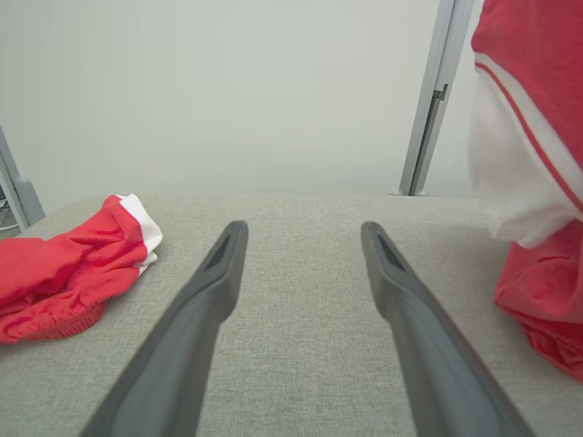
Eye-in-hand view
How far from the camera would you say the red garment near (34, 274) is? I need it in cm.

Approximately 23.2 centimetres.

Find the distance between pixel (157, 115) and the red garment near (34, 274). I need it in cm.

Approximately 55.0 centimetres.

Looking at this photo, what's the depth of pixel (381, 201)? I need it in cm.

Approximately 41.1 centimetres.

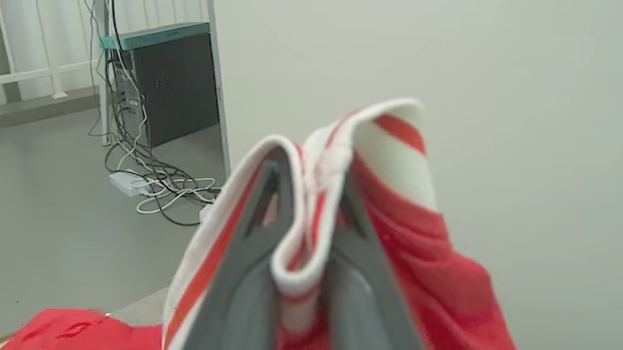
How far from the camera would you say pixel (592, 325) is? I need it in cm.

Approximately 63.2 centimetres.

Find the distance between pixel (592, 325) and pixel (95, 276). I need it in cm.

Approximately 122.9 centimetres.

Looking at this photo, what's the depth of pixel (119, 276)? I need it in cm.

Approximately 140.7 centimetres.

